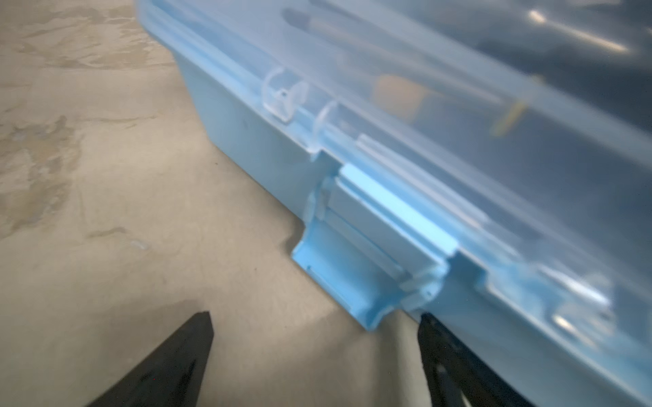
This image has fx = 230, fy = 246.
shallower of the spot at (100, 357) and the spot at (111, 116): The spot at (100, 357)
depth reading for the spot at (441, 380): 8.0cm
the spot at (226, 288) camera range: 11.1cm
